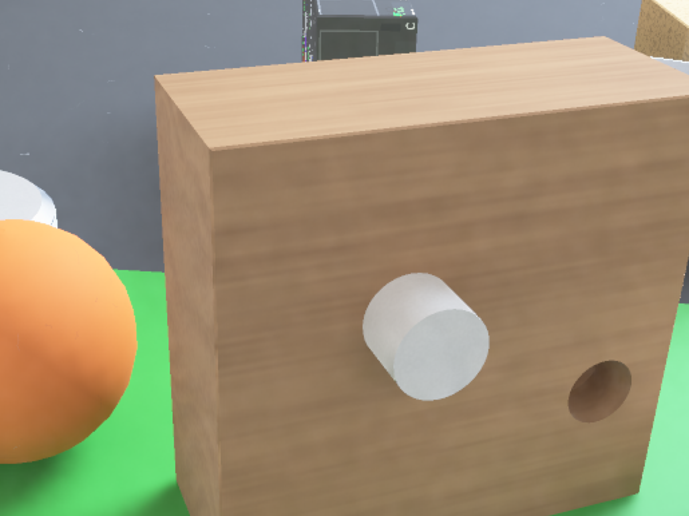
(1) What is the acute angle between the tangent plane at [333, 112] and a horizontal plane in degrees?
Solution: around 0°
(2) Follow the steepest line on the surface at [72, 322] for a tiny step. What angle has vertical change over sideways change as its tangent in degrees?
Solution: around 62°
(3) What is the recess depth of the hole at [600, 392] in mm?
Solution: around 14 mm
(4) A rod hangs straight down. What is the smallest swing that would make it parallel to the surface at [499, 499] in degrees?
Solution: around 0°
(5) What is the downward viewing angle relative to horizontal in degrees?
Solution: around 27°
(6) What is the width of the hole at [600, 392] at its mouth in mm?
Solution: around 19 mm
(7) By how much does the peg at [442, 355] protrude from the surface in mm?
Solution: around 17 mm
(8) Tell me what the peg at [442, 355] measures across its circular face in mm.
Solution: around 22 mm
